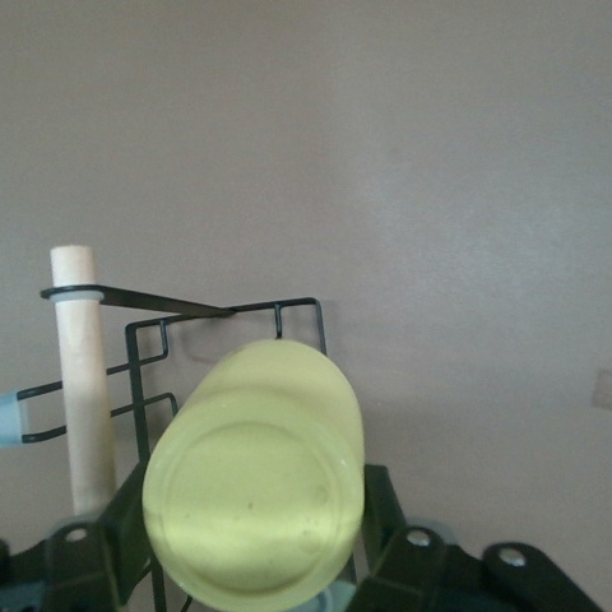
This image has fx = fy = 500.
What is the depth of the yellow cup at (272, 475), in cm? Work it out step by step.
Real size ≈ 5.7 cm
Endpoints: (145, 475), (361, 475)
Size in pixels = 361 - 145 = 216 px
Depth = focal length · real size / size in pixels = 500 · 5.7 / 216 = 13.2 cm
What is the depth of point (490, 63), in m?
0.314
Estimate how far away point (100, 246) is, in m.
0.348
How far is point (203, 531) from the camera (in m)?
0.126
